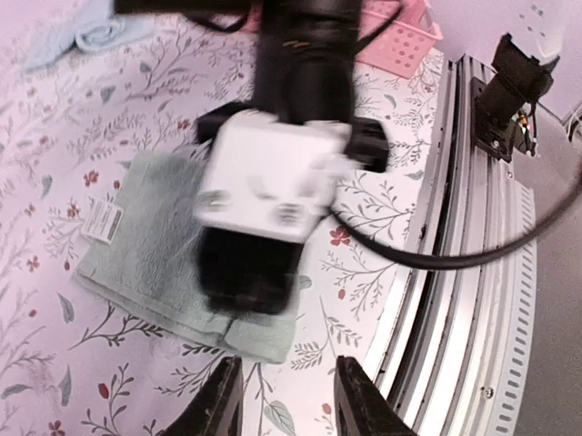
### How far left or right should I steer the arm to line up with the white label at (100, 227) (cm)? Round it. Say it as you would aloud.
Fifteen centimetres left

### how far left-right is the towel at (146, 272) relative to the hand
[cm] Round it. Say it as you would aloud.
Eleven centimetres left

